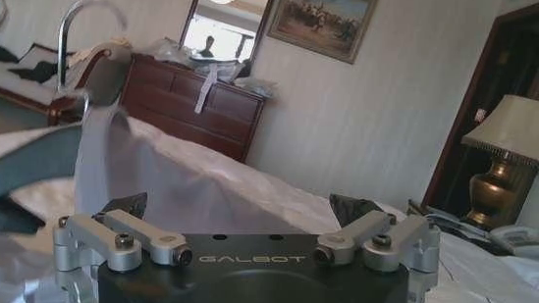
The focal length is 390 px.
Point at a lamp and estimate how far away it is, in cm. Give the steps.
Position in the image: (510, 131)
Opposite edges: (500, 102), (500, 213)
Apparent size = 213 - 102 = 111 px
Physical size: about 60.2 cm
Depth = focal length * physical size / apparent size = 390 * 60.2 / 111 = 211.5 cm
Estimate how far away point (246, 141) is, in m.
3.131
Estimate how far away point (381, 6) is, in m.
3.373
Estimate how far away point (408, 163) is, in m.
3.414
